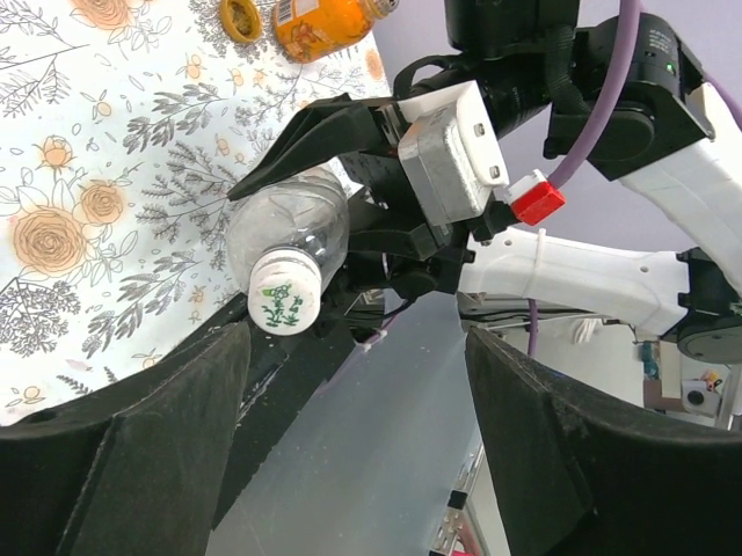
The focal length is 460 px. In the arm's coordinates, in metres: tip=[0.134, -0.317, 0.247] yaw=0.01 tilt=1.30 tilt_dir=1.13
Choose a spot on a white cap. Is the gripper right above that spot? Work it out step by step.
White cap: pixel (284, 295)
Spot straight below the gripper: (40, 345)
Offset right in the picture: about 0.010 m
Offset up in the picture: about 0.018 m
Picture right, in the arm's axes = (cos(yaw), sin(yaw)) = (cos(0.01), sin(0.01)) = (1.000, 0.010)
Picture up, in the arm's axes = (-sin(yaw), cos(yaw)) = (-0.010, 1.000)
Move = offset right * picture right + offset up * picture up = 0.010 * (1.000, 0.010) + 0.018 * (-0.010, 1.000) = (0.010, 0.018) m
Target = tip + move = (0.134, -0.317) + (0.010, 0.018) = (0.144, -0.299) m
Length of the move = sqrt(0.010^2 + 0.018^2) = 0.021 m
Lined up (within 0.02 m)? 0.021 >= 0.02, so no
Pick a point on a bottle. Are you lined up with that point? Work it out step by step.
Bottle: pixel (286, 236)
Spot straight below the gripper: (40, 345)
Offset right in the picture: about 0.027 m
Offset up in the picture: about 0.049 m
Picture right, in the arm's axes = (cos(yaw), sin(yaw)) = (cos(0.01), sin(0.01)) = (1.000, 0.010)
Picture up, in the arm's axes = (-sin(yaw), cos(yaw)) = (-0.010, 1.000)
Move = offset right * picture right + offset up * picture up = 0.027 * (1.000, 0.010) + 0.049 * (-0.010, 1.000) = (0.027, 0.049) m
Target = tip + move = (0.134, -0.317) + (0.027, 0.049) = (0.161, -0.268) m
Length of the move = sqrt(0.027^2 + 0.049^2) = 0.056 m
Lined up (within 0.02 m)? 0.056 >= 0.02, so no
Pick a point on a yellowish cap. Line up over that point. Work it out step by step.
Yellowish cap: pixel (240, 17)
Spot straight below the gripper: (40, 345)
Offset right in the picture: about 0.117 m
Offset up in the picture: about 0.296 m
Picture right, in the arm's axes = (cos(yaw), sin(yaw)) = (cos(0.01), sin(0.01)) = (1.000, 0.010)
Picture up, in the arm's axes = (-sin(yaw), cos(yaw)) = (-0.010, 1.000)
Move = offset right * picture right + offset up * picture up = 0.117 * (1.000, 0.010) + 0.296 * (-0.010, 1.000) = (0.114, 0.297) m
Target = tip + move = (0.134, -0.317) + (0.114, 0.297) = (0.248, -0.020) m
Length of the move = sqrt(0.114^2 + 0.297^2) = 0.318 m
Lined up before the move (within 0.02 m)? 0.318 >= 0.02, so no
